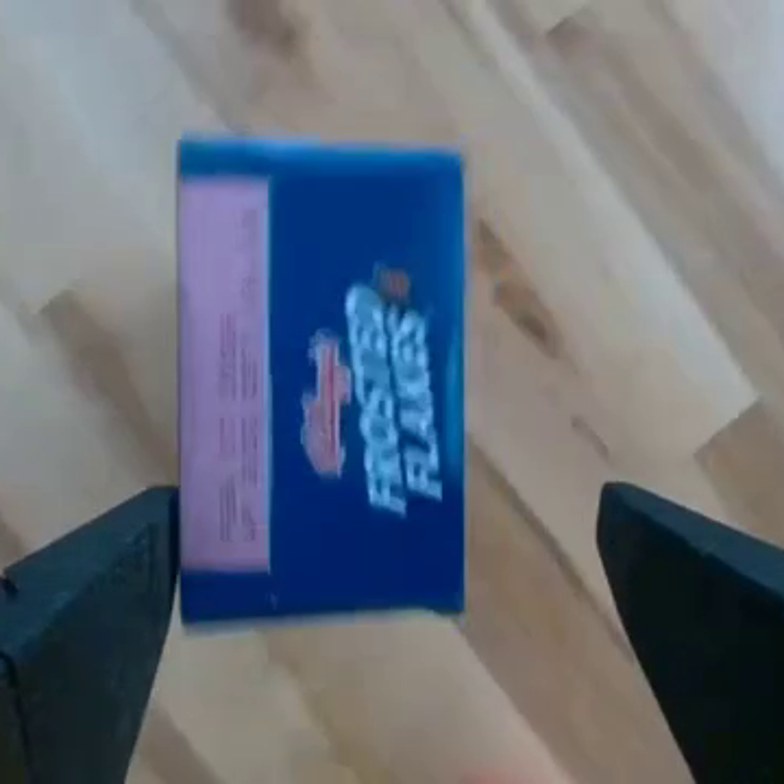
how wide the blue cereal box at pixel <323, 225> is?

41 mm.

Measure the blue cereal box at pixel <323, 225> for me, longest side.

68 mm.

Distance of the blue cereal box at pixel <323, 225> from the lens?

102 mm.

